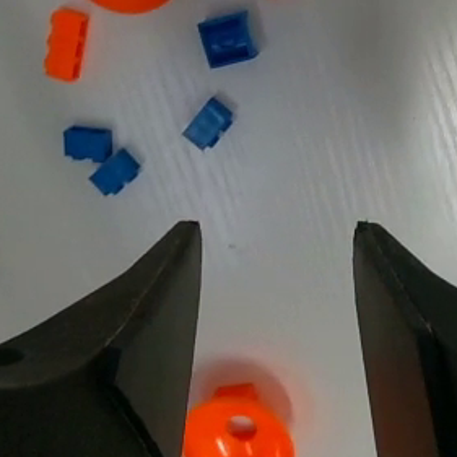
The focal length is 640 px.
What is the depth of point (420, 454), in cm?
8.1
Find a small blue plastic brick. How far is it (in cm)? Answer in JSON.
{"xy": [208, 124], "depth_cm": 22.3}
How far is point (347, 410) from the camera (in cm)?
26.0
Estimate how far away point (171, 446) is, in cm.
10.8
